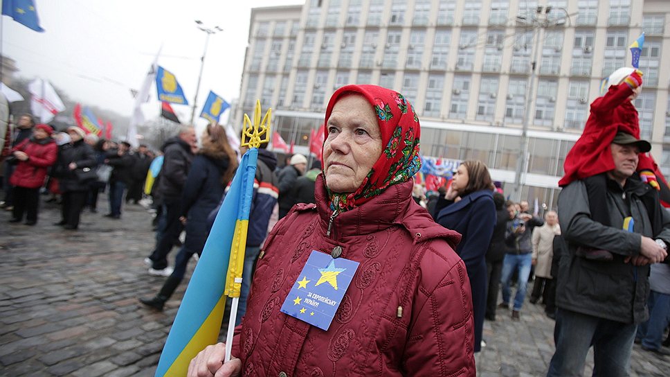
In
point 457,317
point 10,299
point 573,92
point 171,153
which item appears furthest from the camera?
point 573,92

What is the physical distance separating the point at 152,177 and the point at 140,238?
2515mm

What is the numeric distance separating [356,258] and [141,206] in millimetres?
14896

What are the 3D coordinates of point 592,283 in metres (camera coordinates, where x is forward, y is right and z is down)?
(2.38, 1.68, 0.62)

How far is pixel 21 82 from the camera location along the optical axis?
7.88 metres

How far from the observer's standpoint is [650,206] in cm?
264

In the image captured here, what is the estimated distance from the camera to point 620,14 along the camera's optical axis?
99.6ft

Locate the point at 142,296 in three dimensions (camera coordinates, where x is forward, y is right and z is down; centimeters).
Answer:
(459, -241, 135)

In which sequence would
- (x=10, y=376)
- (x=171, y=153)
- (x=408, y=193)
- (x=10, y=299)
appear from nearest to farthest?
(x=408, y=193) < (x=10, y=376) < (x=10, y=299) < (x=171, y=153)

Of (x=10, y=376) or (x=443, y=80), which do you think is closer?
(x=10, y=376)

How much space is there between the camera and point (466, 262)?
10.6 feet

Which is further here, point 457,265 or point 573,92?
point 573,92

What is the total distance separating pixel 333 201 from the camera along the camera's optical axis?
1505mm

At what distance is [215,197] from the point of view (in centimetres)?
441

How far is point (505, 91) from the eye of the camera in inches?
1265

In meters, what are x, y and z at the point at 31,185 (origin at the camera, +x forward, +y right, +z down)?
(7.08, -5.87, -0.06)

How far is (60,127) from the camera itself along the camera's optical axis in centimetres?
1405

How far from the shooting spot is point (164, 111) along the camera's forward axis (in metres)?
11.1

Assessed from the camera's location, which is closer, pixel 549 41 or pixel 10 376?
pixel 10 376

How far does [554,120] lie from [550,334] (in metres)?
30.7

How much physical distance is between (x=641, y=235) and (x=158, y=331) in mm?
4107

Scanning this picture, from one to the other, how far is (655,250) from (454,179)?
1646 millimetres

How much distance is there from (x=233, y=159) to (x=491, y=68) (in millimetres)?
34312
